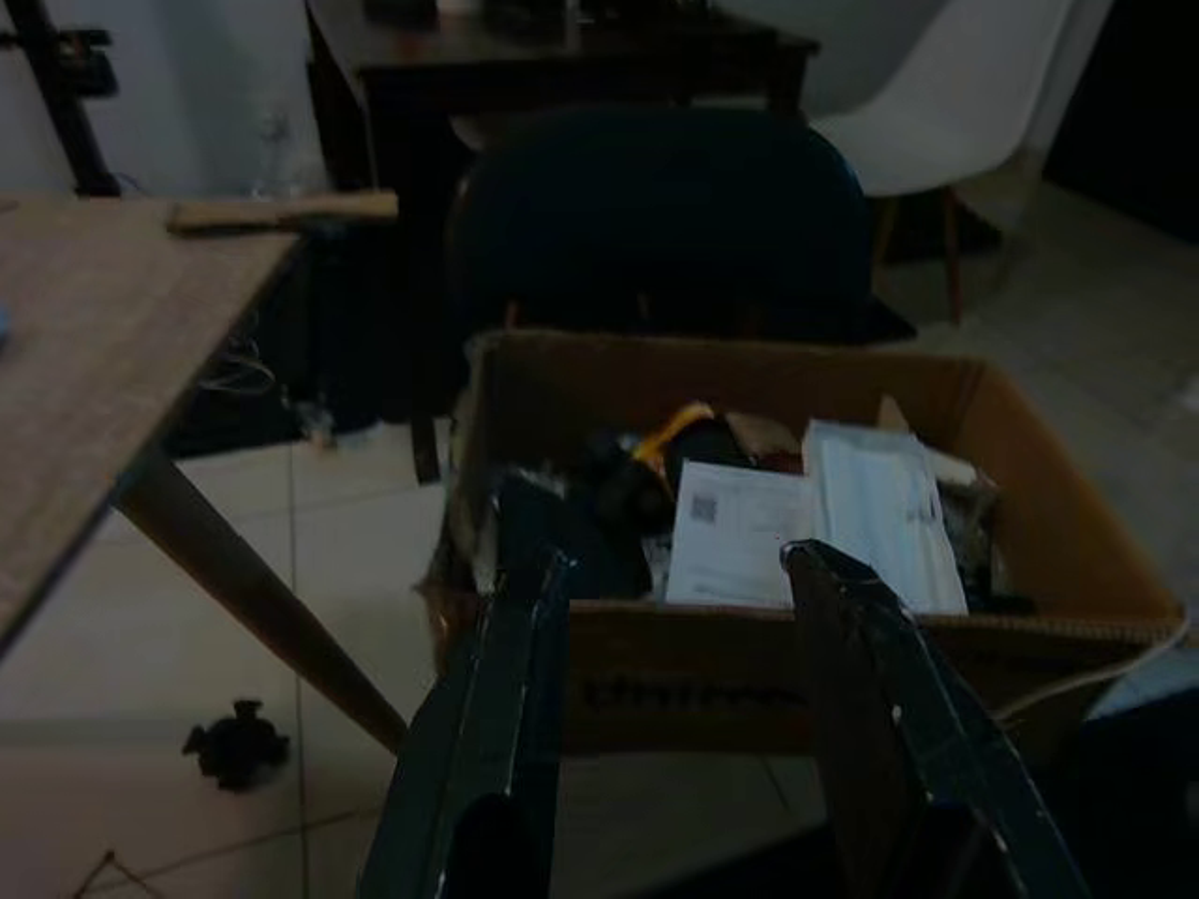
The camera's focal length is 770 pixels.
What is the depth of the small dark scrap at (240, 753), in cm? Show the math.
True span ~ 7.8 cm
Edge pixels: (217, 721), (256, 774)
Apparent span = sqrt((256 - 217)**2 + (774 - 721)**2) = 66 px
Distance = focal length * true span / apparent span = 770 * 7.8 / 66 = 91.0 cm
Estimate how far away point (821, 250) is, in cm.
74.5
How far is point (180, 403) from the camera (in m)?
0.362
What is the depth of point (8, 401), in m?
0.348
